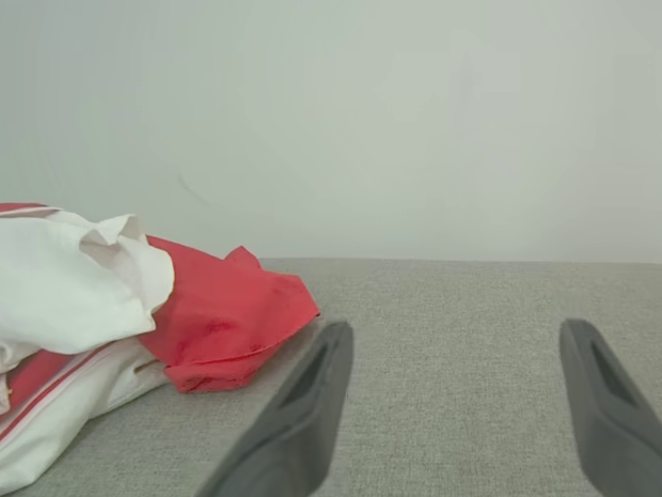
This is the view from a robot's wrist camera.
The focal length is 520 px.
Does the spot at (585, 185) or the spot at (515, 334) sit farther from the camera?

spot at (585, 185)

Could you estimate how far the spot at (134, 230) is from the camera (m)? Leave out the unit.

0.36

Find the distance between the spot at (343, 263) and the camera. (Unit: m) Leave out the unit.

0.48

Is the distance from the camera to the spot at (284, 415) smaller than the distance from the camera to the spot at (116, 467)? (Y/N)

Y

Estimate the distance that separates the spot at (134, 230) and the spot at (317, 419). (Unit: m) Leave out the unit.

0.30

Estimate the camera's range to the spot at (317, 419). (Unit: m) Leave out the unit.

0.08

